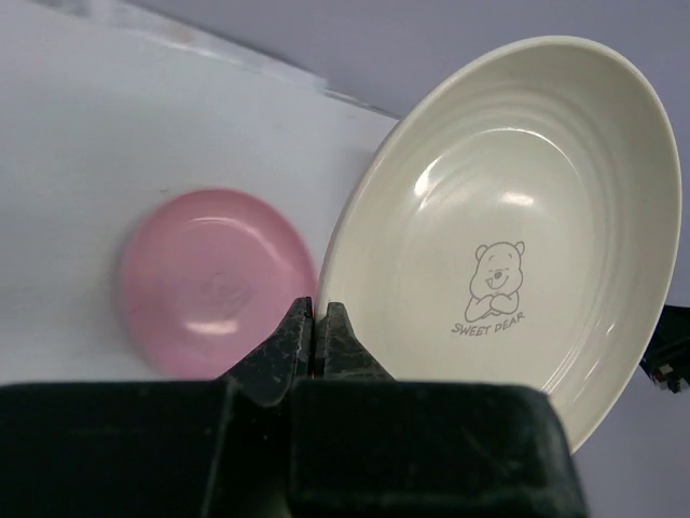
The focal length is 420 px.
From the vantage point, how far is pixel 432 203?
0.534 feet

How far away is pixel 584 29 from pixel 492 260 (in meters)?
0.556

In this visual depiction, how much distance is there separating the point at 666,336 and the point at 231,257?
17.22 inches

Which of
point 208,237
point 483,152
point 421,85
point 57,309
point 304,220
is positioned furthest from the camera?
point 421,85

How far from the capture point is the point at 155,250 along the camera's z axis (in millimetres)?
380

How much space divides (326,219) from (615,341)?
0.356 metres

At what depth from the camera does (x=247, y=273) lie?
0.433 meters

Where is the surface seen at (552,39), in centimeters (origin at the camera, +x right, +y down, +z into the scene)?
(6.9, -7.2, 13.4)

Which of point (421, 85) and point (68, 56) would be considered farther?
point (421, 85)

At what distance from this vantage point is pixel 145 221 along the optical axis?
1.245ft

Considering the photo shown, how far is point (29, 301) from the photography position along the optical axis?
1.034 feet

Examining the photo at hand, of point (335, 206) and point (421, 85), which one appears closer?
point (335, 206)

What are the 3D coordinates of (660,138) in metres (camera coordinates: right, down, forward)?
(0.135, -0.052, 0.174)

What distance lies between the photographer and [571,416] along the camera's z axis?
0.211m

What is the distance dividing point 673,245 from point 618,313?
1.58 inches

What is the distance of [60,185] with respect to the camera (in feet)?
1.133

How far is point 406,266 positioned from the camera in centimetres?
16.5

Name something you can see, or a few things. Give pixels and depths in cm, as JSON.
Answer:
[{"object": "cream plate", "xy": [518, 248], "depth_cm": 18.4}]
